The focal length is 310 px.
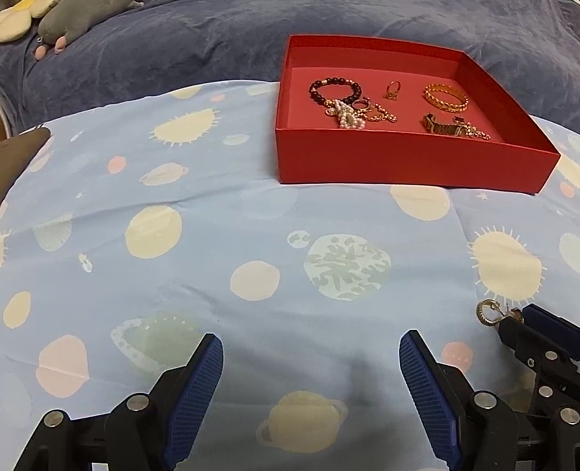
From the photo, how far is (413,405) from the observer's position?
137mm

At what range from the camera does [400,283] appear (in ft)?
0.59

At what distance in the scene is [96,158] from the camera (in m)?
0.27

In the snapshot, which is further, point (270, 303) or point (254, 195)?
point (254, 195)

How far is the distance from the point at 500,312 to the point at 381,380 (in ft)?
0.30

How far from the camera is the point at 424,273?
18.4 centimetres

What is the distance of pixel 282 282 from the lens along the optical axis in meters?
0.18

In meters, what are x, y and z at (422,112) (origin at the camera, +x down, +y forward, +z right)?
(-0.139, 0.308, 0.143)

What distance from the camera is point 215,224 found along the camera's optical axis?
0.21m

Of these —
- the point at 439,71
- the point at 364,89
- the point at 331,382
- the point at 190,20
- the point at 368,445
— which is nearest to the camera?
the point at 368,445

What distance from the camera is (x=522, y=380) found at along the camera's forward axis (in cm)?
13.5

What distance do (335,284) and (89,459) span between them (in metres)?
0.15

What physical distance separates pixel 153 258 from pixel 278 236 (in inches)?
3.36

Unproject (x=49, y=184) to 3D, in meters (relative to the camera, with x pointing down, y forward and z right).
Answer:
(-0.059, 0.258, -0.253)

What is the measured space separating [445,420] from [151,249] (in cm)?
19.8

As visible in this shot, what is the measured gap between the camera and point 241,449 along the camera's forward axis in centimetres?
12.7

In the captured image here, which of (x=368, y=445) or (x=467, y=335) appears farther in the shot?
(x=467, y=335)
